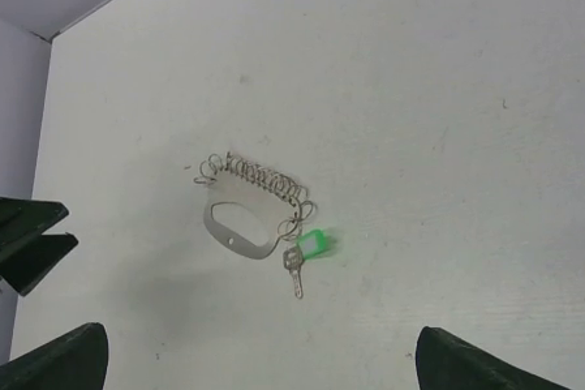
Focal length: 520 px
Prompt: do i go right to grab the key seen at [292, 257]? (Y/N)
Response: Y.

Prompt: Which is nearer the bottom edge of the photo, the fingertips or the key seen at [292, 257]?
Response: The fingertips.

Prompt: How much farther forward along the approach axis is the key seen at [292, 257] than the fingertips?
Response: Approximately 26.5 centimetres.

